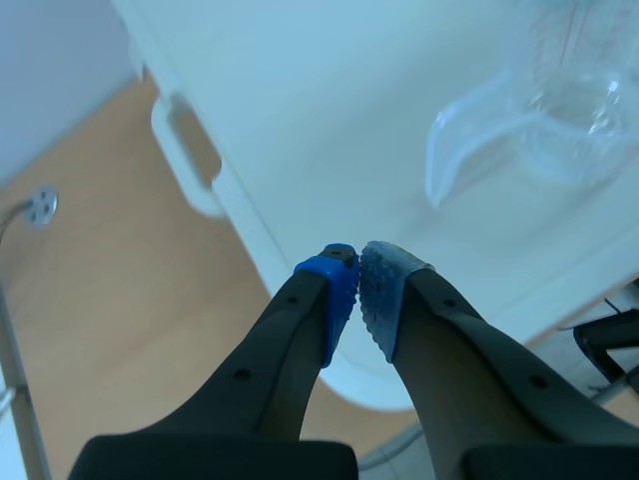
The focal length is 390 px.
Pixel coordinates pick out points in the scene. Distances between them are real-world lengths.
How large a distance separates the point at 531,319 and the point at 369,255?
0.15 metres

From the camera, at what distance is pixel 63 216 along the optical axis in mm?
641

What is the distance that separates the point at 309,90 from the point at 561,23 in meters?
0.18

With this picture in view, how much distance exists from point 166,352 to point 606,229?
1.656ft

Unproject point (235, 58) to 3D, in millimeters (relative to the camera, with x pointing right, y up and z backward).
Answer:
(-75, 162, -334)

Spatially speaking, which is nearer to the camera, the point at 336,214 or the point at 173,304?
the point at 336,214

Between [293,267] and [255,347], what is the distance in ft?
0.64

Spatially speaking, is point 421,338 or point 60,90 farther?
point 60,90

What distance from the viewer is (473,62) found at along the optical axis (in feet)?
0.90

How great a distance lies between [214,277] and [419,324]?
479mm

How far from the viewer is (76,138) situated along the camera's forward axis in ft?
2.22

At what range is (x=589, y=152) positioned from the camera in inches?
9.27

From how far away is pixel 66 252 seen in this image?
2.037 ft

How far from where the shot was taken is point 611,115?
238 mm

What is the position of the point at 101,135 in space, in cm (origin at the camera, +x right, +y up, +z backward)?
(-37.6, 19.1, -66.2)

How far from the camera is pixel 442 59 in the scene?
28.1cm

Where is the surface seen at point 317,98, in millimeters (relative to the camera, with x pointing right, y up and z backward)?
(-4, 115, -302)

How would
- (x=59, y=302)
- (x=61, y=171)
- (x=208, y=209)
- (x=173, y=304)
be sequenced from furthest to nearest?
(x=61, y=171) → (x=59, y=302) → (x=173, y=304) → (x=208, y=209)

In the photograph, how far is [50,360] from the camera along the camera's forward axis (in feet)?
1.90

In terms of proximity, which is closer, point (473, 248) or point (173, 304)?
point (473, 248)

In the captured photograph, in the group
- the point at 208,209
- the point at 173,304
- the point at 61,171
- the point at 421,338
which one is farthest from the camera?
the point at 61,171

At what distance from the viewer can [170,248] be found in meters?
0.57

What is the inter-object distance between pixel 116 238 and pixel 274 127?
1.355 feet
